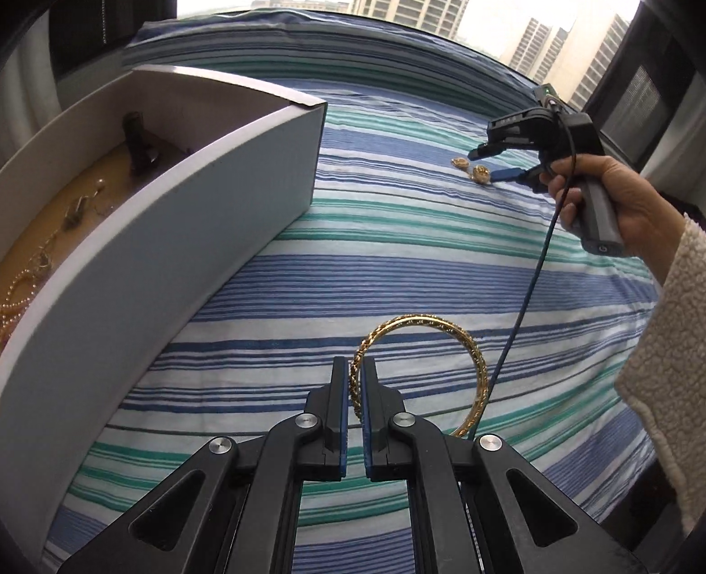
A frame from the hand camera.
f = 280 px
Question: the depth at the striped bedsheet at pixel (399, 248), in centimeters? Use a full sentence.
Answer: The striped bedsheet at pixel (399, 248) lies at roughly 23.5 cm from the camera.

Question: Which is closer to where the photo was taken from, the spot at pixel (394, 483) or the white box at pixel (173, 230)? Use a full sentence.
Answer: Of the two, the spot at pixel (394, 483) and the white box at pixel (173, 230), the one nearest the camera is the white box at pixel (173, 230).

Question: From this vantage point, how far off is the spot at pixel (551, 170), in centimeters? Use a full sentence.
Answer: By my estimate, the spot at pixel (551, 170) is 20.6 cm from the camera.

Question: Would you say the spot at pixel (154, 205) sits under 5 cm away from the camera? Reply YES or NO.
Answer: NO

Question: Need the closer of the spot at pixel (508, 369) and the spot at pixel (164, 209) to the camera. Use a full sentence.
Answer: In the depth comparison of the spot at pixel (508, 369) and the spot at pixel (164, 209), the closer one is the spot at pixel (164, 209).

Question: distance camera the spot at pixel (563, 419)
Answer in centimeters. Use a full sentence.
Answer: Looking through the camera, the spot at pixel (563, 419) is about 18.1 cm away.

